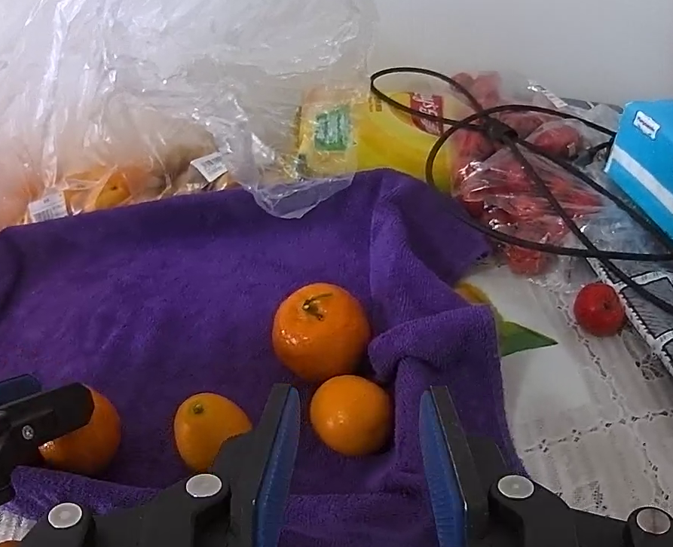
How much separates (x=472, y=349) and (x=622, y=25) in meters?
0.386

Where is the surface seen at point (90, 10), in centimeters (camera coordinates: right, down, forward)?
(-13.7, -14.5, 20.1)

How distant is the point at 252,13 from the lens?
0.727ft

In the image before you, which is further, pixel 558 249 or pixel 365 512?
pixel 558 249

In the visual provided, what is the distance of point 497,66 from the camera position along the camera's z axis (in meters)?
0.375

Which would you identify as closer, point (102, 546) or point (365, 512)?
point (102, 546)

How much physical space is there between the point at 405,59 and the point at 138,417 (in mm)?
347

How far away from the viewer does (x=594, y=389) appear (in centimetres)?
18.4

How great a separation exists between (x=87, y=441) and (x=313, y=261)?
165mm

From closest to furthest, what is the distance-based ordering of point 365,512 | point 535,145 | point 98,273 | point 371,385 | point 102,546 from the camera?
point 102,546
point 365,512
point 371,385
point 535,145
point 98,273

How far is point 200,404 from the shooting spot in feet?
0.528

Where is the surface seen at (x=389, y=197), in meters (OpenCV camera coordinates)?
(0.029, -0.042, 0.255)

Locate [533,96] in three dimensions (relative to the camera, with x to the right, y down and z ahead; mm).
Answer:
(152, -139, 319)

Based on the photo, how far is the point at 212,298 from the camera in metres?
0.268

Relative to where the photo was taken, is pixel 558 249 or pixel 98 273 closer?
pixel 558 249

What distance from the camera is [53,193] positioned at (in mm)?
326

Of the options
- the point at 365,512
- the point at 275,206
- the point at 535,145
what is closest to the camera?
the point at 365,512

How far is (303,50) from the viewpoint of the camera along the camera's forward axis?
235mm

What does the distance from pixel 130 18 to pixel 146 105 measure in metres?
0.073

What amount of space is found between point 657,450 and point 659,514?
0.406ft

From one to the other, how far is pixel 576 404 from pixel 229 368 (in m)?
0.167

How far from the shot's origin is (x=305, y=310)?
7.76 inches

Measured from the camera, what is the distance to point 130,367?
236 mm
